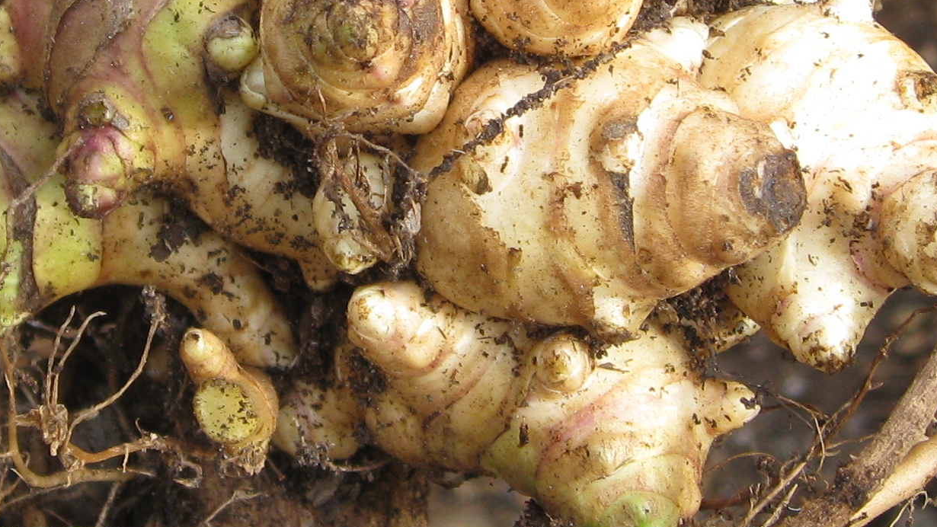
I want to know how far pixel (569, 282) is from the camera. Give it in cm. 30.9
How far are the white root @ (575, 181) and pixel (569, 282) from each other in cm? 1.5
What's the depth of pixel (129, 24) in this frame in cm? 33.1
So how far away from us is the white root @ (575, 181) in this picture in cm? 30.6
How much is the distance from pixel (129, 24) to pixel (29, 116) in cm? 2.7
